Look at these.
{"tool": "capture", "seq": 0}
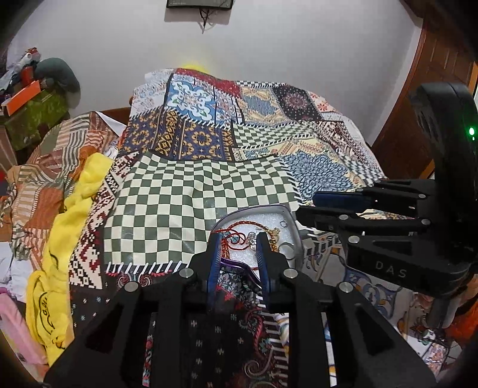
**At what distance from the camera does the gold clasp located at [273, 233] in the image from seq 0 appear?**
197 millimeters

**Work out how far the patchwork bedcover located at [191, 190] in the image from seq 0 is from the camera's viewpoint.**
233 millimeters

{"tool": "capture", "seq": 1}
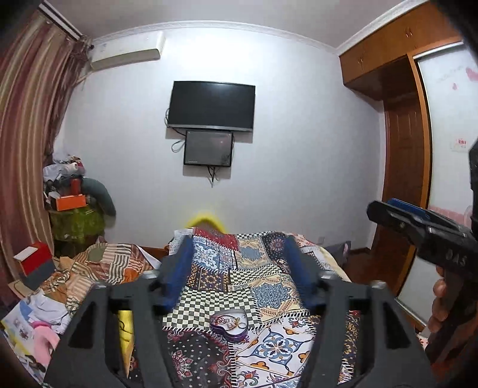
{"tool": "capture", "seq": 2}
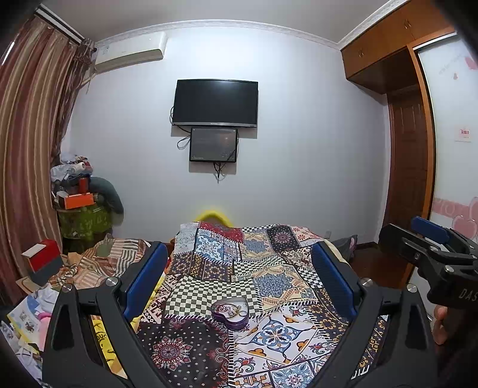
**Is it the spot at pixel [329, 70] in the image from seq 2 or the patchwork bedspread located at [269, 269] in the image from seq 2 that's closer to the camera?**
the patchwork bedspread located at [269, 269] in the image from seq 2

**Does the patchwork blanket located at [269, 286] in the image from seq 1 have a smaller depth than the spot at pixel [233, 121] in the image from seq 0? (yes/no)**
no

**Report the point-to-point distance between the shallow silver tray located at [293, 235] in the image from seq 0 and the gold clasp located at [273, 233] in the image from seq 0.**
23 millimeters

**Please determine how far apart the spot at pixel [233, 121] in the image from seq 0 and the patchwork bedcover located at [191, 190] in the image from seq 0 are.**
271 millimeters

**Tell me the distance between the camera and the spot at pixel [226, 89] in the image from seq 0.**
545 millimeters

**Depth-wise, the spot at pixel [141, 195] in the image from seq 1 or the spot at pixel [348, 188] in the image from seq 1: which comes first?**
the spot at pixel [141, 195] in the image from seq 1

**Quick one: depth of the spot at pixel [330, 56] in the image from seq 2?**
1471 millimeters

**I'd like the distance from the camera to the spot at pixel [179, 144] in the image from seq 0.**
324 millimeters

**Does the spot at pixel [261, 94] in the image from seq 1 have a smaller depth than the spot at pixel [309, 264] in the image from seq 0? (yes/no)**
no

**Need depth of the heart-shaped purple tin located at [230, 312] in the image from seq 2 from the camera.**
388 millimeters

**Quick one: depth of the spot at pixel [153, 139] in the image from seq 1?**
1429 millimeters

